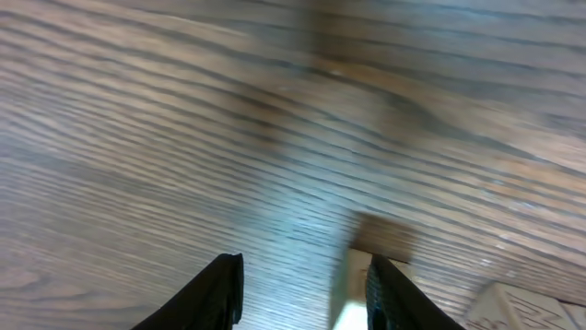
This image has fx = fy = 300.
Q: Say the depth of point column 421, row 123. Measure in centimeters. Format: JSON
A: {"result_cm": 10.7}
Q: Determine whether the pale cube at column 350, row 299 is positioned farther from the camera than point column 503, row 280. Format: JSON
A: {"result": false}
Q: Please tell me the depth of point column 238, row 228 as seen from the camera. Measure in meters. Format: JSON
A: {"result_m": 0.141}
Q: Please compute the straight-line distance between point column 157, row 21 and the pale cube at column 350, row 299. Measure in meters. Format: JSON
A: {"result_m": 0.123}
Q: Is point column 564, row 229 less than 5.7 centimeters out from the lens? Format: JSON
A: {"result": false}
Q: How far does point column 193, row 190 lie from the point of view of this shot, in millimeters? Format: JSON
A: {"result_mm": 135}
